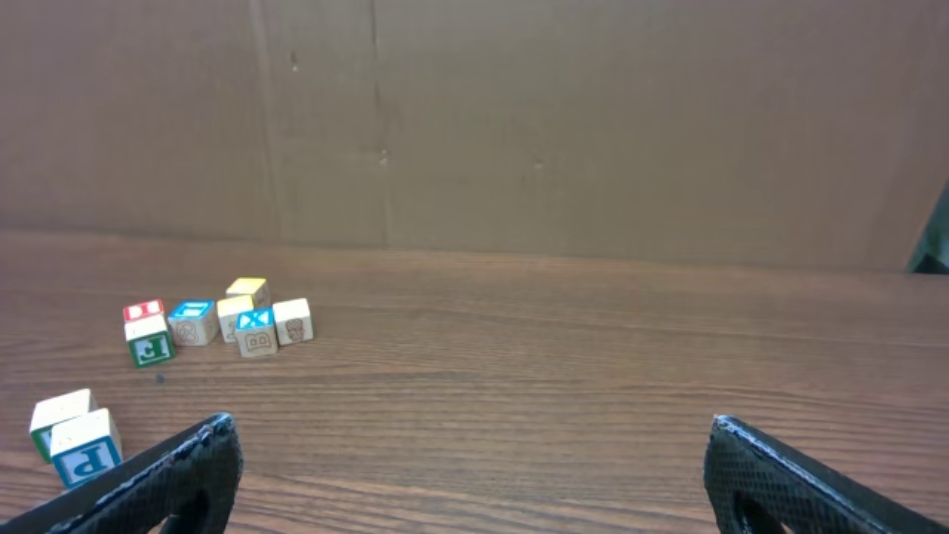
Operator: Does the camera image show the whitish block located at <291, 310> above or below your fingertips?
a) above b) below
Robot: a
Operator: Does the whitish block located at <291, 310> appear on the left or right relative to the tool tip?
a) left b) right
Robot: a
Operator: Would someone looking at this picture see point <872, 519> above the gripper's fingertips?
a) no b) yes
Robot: a
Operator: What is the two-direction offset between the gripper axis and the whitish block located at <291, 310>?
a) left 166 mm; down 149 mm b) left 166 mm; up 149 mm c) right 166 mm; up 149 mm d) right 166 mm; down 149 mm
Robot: a
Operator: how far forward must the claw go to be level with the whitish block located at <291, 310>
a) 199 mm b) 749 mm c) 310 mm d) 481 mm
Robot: c
